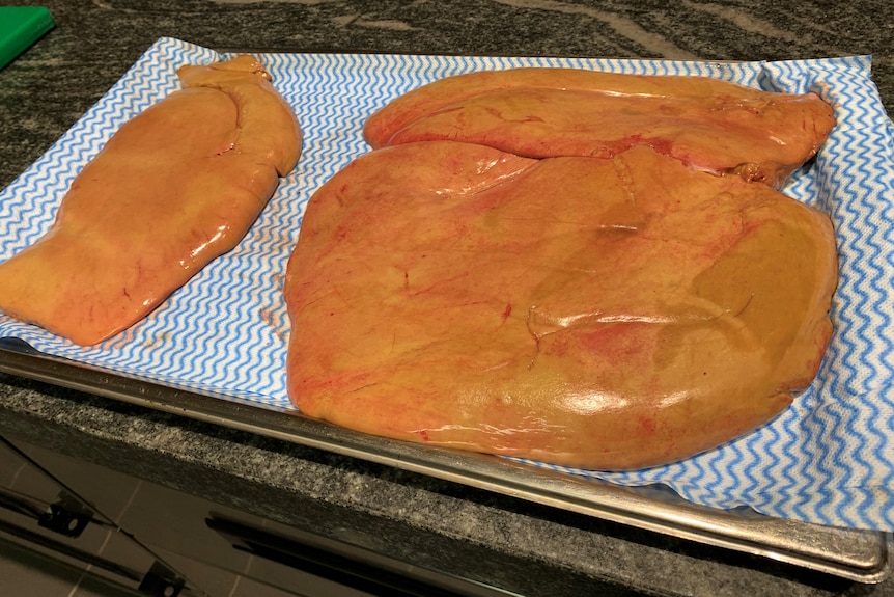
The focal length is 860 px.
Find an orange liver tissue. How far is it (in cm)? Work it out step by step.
Position in the image: (563, 269)
Edge pixels: (289, 302), (833, 240)
Span in pixels = √((833 - 289)² + (302 - 240)²) = 548 px
True span ≈ 32.0 cm
Depth = focal length · true span / span in pixels = 860 · 32.0 / 548 = 50.2 cm
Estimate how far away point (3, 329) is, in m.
0.585
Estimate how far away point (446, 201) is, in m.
0.560
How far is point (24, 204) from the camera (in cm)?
67.2
